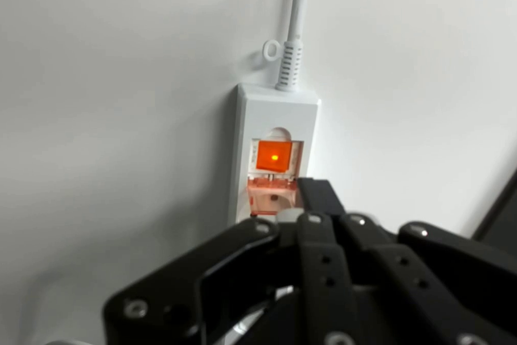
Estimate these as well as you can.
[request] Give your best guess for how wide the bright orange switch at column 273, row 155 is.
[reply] about 0.021 metres
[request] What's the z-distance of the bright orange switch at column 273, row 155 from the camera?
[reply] about 0.240 metres
